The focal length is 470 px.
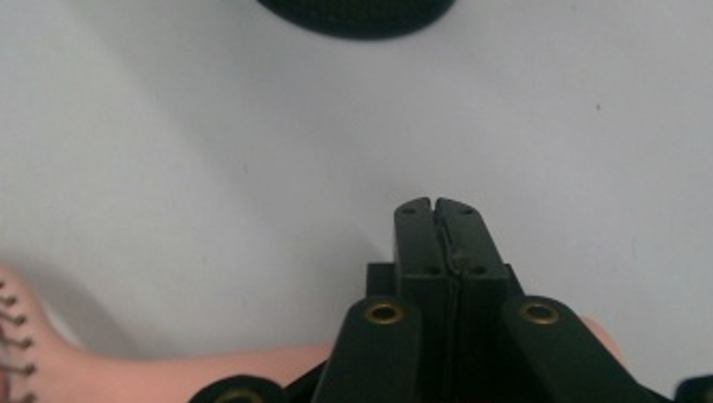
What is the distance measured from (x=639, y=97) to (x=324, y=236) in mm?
123

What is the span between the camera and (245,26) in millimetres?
143

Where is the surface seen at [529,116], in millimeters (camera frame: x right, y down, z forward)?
(56, -27, 146)

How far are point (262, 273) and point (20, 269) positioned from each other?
2.04 inches

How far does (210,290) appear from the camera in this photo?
11.2 cm

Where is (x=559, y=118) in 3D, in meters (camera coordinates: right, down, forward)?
(0.067, -0.027, 0.148)

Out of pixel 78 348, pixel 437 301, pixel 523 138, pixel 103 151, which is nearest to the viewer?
pixel 437 301

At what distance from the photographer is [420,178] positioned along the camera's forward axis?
131mm

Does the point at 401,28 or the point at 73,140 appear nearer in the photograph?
the point at 73,140

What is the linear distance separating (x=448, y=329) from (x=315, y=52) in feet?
0.331

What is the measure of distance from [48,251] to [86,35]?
62mm

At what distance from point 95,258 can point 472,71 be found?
0.389ft

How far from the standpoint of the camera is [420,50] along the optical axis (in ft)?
0.493

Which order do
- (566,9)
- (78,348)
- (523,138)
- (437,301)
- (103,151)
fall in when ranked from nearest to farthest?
1. (437,301)
2. (78,348)
3. (103,151)
4. (523,138)
5. (566,9)

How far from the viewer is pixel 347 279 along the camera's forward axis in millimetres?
116

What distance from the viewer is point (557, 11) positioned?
0.168 metres

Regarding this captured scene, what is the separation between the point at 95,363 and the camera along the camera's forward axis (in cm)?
8.4

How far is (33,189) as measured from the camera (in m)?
0.115

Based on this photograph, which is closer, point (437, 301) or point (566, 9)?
point (437, 301)

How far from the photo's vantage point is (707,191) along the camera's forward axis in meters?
0.145

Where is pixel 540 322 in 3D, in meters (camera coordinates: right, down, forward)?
(0.025, 0.017, 0.062)

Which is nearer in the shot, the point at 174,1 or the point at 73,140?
the point at 73,140

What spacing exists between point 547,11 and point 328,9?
8.4 cm
